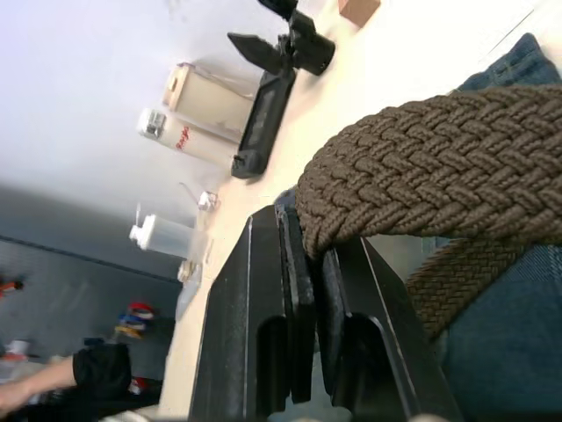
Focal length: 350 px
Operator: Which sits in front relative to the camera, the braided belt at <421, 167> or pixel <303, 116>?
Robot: braided belt at <421, 167>
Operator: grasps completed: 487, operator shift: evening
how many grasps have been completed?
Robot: 487 grasps
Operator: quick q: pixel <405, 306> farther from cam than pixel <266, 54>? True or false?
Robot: False.
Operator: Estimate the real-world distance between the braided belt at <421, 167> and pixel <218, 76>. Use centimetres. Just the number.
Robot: 68.2
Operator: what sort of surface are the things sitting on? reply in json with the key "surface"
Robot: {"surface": "light-coloured tabletop"}
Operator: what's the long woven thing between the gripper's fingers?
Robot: a braided belt
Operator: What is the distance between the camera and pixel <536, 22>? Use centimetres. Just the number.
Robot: 20.4
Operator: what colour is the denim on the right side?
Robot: blue
